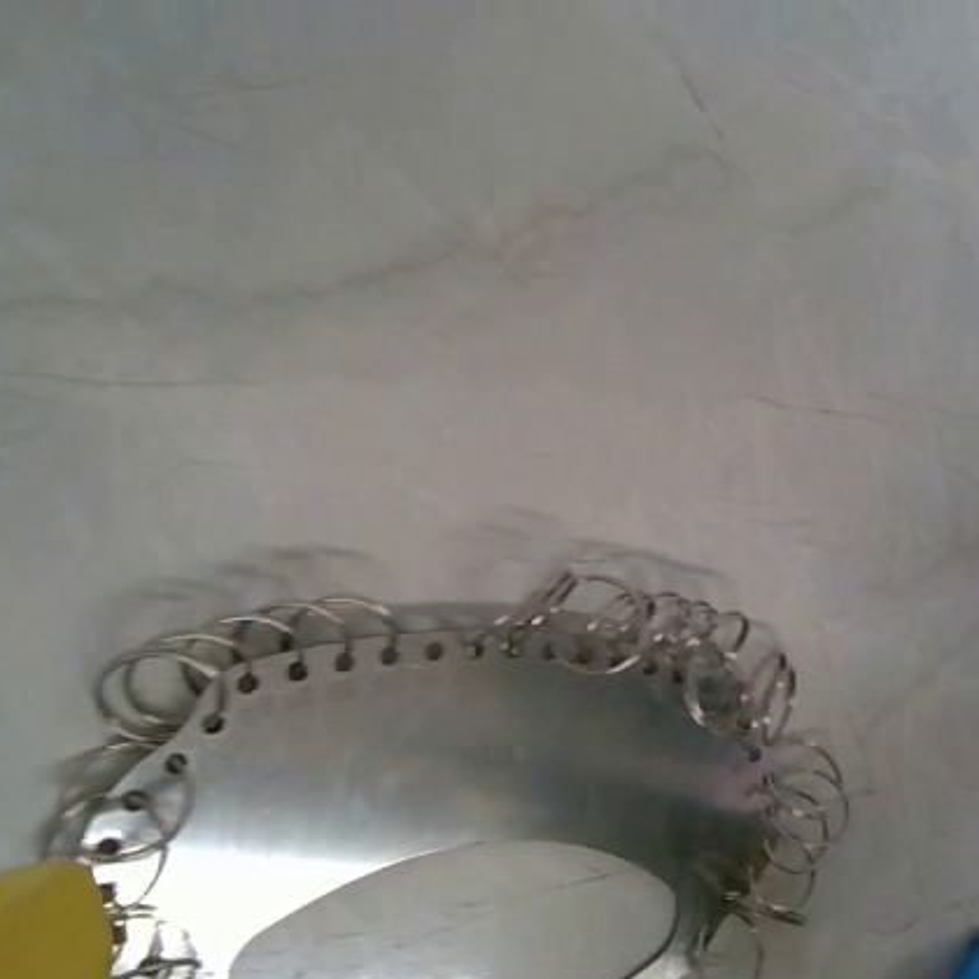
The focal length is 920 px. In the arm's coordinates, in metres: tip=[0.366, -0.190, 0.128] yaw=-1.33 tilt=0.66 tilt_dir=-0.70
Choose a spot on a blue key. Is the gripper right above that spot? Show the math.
Blue key: pixel (968, 973)
Spot straight below the gripper: (274, 702)
Gap right in the picture ≈ 0.220 m
Gap up in the picture ≈ -0.118 m
Picture right, in the arm's axes = (cos(yaw), sin(yaw)) = (cos(-1.33), sin(-1.33)) = (0.238, -0.971)
Picture up, in the arm's axes = (-sin(yaw), cos(yaw)) = (0.971, 0.238)
Move = gap right × picture right + gap up × picture up = 0.220 × (0.238, -0.971) + (-0.118) × (0.971, 0.238) = (-0.062, -0.242) m
Goal = tip + move = (0.366, -0.190) + (-0.062, -0.242) = (0.304, -0.432) m
Length of the move = √((-0.062)² + (-0.242)²) = 0.250 m
Lined up (within 0.02 m)? 0.250 ≥ 0.02, so no
